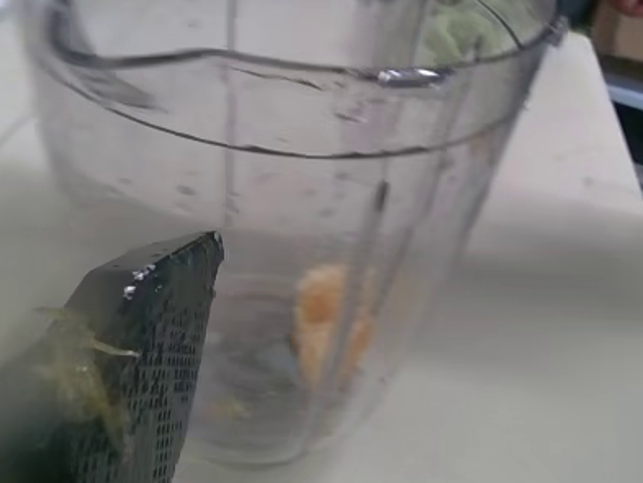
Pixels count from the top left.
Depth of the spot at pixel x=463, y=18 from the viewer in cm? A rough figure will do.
19 cm or so.
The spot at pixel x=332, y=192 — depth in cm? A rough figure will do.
Estimated at 13 cm.
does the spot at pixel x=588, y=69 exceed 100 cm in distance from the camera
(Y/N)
N
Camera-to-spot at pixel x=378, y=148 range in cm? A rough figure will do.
Looks like 12 cm.
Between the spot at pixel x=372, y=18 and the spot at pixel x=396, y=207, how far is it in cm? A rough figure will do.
Looks like 11 cm.
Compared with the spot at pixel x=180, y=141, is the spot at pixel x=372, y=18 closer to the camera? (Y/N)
N
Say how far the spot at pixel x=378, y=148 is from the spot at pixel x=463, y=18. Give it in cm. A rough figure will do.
It comes to 9 cm.
